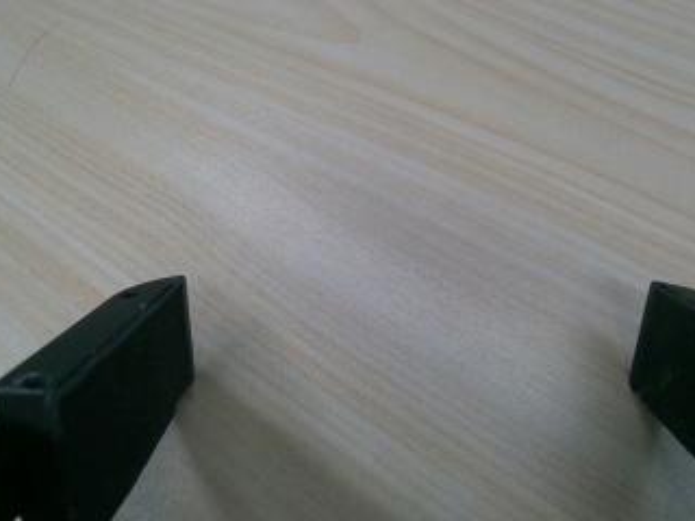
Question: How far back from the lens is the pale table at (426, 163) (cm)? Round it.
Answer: 12cm.

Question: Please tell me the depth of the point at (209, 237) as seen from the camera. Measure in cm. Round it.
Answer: 12cm.

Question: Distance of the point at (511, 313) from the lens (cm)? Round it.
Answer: 10cm.

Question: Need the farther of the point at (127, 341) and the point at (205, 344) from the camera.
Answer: The point at (205, 344).

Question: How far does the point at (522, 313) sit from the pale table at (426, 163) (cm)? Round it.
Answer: 5cm.

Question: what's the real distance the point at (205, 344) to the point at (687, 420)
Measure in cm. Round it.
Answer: 9cm.

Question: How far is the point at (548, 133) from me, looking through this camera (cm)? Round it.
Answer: 13cm.

